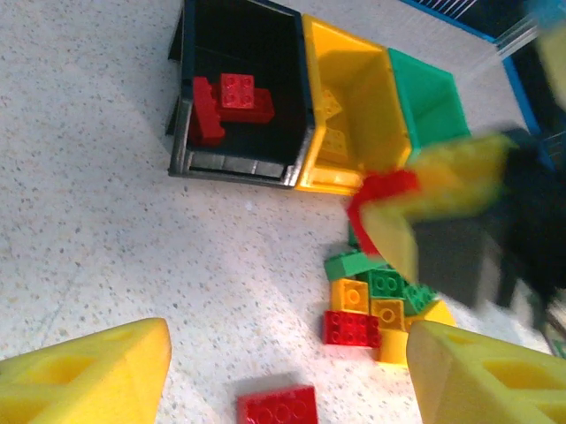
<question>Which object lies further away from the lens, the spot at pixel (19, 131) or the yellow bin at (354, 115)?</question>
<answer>It would be the yellow bin at (354, 115).</answer>
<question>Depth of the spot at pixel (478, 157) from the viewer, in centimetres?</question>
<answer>It's roughly 16.1 centimetres from the lens.</answer>
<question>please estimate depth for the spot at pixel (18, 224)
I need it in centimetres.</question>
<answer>Maybe 25.1 centimetres.</answer>
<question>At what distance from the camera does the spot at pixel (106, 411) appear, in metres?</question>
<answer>0.063 metres, roughly.</answer>
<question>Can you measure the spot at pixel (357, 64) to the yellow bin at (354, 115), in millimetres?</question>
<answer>Approximately 61 millimetres.</answer>
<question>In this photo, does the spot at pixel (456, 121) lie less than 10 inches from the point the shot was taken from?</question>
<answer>No</answer>
